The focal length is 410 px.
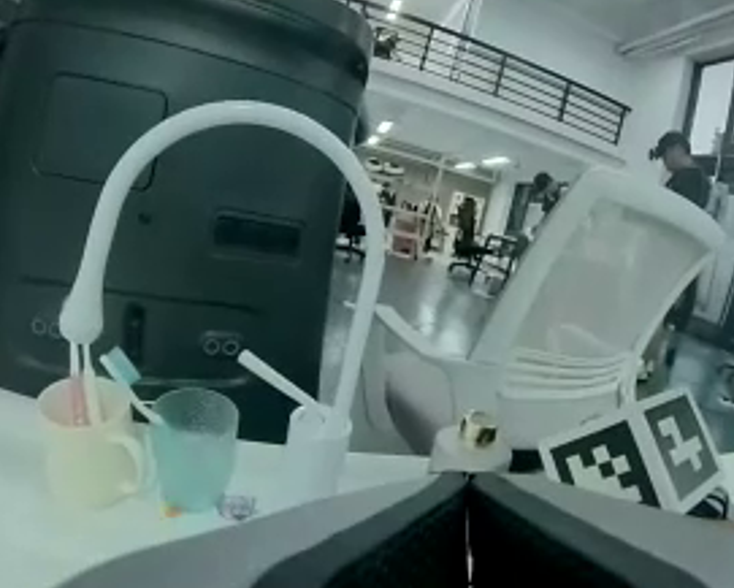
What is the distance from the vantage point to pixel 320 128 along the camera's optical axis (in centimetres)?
28.2

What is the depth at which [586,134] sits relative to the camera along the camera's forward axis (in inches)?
211.63

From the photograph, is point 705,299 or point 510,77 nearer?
point 705,299

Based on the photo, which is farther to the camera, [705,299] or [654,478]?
[705,299]

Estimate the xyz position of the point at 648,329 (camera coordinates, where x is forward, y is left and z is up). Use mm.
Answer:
(692, -561, -79)

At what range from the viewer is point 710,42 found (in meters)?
3.666

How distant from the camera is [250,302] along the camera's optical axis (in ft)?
1.916

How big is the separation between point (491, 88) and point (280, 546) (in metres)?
6.270

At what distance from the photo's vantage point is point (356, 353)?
13.65 inches

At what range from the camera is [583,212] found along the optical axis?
451 mm

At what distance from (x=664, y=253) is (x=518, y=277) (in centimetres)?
27.9

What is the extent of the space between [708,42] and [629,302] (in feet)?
20.420

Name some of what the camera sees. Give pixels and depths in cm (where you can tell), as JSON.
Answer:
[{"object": "curved white faucet", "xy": [196, 117], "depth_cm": 24.7}, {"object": "teal cup", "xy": [193, 448], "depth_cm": 34.5}, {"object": "pale cup", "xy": [93, 448]}]

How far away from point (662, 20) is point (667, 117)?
157.6 centimetres

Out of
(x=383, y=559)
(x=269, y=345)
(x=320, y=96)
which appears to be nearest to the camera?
(x=383, y=559)

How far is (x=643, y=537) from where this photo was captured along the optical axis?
0.202ft

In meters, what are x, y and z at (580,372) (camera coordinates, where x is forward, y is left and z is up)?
(0.644, -0.371, -0.145)

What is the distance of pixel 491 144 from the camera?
5520 mm
